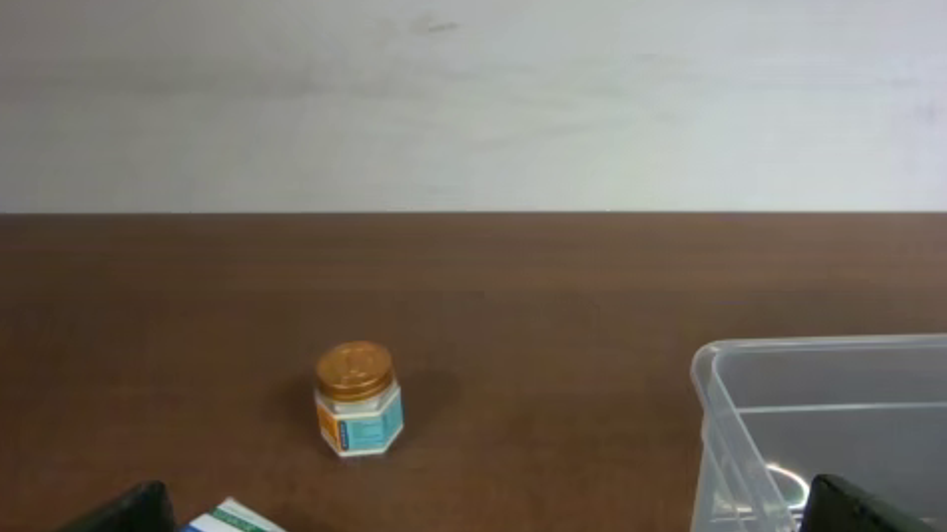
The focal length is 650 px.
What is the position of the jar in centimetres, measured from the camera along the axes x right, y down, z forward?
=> (-6.8, 5.0, 32.4)
